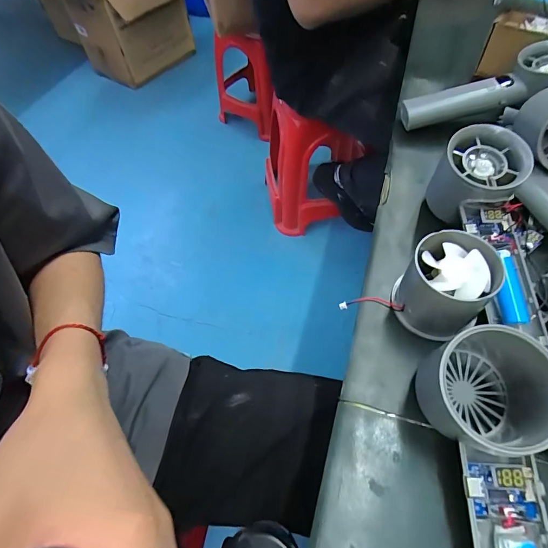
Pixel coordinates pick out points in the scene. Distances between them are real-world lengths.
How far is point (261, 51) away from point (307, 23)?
1.587 feet

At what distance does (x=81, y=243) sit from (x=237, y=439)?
0.22m

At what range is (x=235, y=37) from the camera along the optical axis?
3.937 feet

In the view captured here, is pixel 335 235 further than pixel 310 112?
Yes

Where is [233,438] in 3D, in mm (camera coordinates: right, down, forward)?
(-35, 145, 317)

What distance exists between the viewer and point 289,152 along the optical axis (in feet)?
3.48

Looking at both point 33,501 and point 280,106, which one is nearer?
point 33,501

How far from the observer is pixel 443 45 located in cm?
54.7

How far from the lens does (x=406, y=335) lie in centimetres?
24.9

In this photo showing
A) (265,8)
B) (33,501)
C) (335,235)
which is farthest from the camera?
(335,235)

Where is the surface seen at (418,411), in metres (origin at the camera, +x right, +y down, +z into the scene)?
(0.088, 0.083, 0.217)

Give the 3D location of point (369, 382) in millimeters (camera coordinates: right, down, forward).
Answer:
(61, 69, 228)

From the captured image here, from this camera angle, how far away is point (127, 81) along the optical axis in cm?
165.6

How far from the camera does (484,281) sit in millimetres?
208

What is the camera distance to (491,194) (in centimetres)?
24.2

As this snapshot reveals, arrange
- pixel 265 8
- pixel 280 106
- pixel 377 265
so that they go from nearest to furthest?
pixel 377 265
pixel 265 8
pixel 280 106

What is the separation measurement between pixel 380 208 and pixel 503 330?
153mm

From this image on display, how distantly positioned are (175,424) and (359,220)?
35.04 inches

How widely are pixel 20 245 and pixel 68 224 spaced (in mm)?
37

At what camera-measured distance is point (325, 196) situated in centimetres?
112.2

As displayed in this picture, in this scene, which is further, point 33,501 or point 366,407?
point 366,407

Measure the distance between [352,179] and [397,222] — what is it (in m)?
0.71

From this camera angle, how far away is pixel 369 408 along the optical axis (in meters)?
0.22
